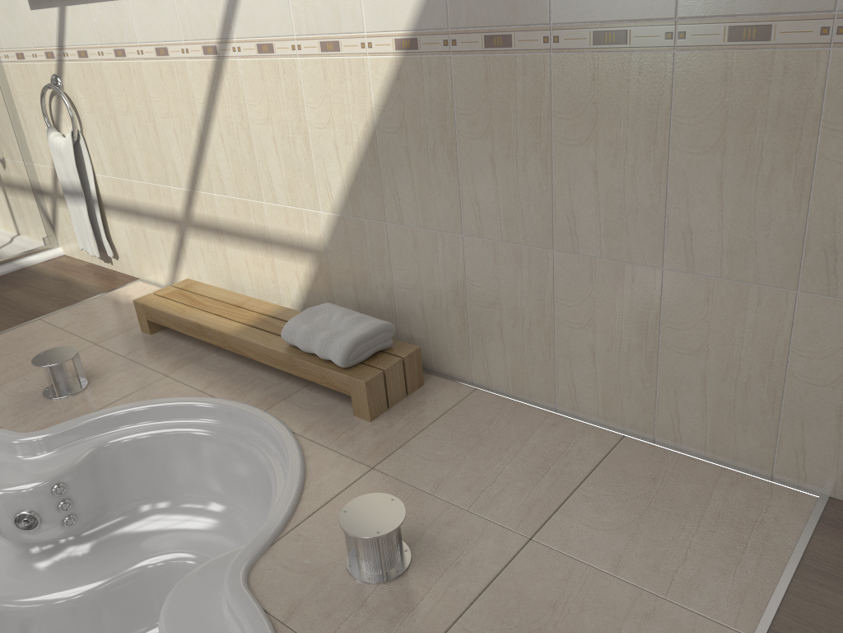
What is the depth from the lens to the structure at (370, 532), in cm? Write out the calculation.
Edge pixels: (374, 492), (374, 583)
Actual size parallel to the image plane ≈ 20.4 cm
Size in the image = 583 − 492 = 91 px
Focal length ≈ 730 px
Depth = focal length × actual size ÷ size in the image = 730 × 20.4 ÷ 91 = 163.6 cm
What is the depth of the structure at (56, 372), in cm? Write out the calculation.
Edge pixels: (50, 348), (71, 395)
Actual size parallel to the image plane ≈ 17.9 cm
Size in the image = √((71 − 50)² + (395 − 348)²) = 51 px
Depth = focal length × actual size ÷ size in the image = 730 × 17.9 ÷ 51 = 256.2 cm
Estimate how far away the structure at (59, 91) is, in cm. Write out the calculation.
Edge pixels: (50, 78), (76, 141)
Actual size parallel to the image plane ≈ 31.4 cm
Size in the image = √((76 − 50)² + (141 − 78)²) = 68 px
Depth = focal length × actual size ÷ size in the image = 730 × 31.4 ÷ 68 = 337.1 cm
